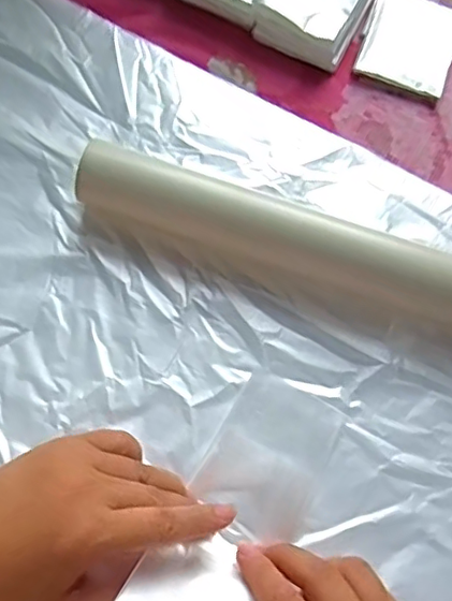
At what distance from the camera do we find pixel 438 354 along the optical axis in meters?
0.37

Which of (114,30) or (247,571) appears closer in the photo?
(247,571)

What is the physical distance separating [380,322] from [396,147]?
13.0cm

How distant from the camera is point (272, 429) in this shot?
0.35 meters

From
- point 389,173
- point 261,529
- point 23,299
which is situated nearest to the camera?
point 261,529

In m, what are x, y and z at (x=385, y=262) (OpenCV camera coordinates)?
(0.097, -0.023, 0.377)

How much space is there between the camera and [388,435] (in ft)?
1.16

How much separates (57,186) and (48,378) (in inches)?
4.92

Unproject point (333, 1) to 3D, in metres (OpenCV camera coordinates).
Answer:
(0.072, -0.202, 0.426)

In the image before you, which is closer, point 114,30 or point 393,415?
point 393,415

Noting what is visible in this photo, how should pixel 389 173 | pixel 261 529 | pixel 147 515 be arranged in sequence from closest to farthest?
pixel 147 515 → pixel 261 529 → pixel 389 173

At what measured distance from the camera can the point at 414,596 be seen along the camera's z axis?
324mm

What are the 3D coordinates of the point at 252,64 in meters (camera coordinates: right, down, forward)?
(0.019, -0.167, 0.442)

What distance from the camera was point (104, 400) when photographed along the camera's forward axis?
351 millimetres

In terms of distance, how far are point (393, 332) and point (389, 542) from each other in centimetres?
12.0

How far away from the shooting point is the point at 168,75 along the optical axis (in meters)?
0.42

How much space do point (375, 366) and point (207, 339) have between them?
10.1 cm

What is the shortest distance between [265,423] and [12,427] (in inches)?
5.74

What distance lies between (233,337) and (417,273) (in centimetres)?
11.8

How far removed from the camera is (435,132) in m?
0.43

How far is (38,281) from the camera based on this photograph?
37.1 cm

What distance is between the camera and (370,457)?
349 millimetres

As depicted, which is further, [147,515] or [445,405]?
[445,405]
